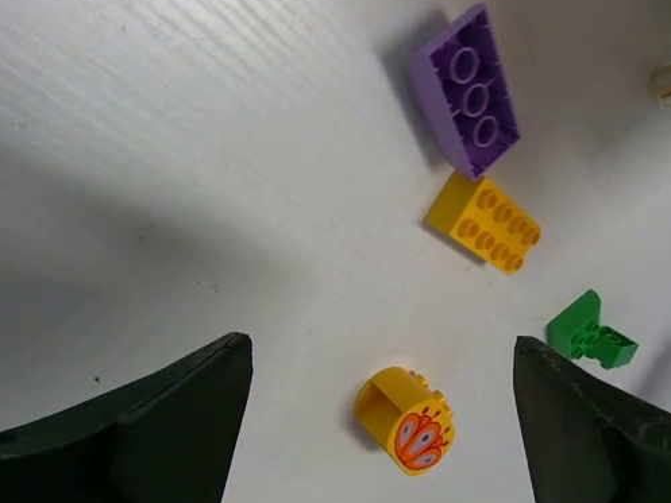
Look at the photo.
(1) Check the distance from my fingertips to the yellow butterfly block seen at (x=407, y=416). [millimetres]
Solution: 131mm.
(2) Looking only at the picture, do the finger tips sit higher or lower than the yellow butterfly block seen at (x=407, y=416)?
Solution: Higher.
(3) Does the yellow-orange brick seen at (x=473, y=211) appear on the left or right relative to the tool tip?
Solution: Right.
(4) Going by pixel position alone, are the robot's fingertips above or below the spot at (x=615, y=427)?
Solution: Above.
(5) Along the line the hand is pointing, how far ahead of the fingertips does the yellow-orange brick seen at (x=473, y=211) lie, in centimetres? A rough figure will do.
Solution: 10cm.
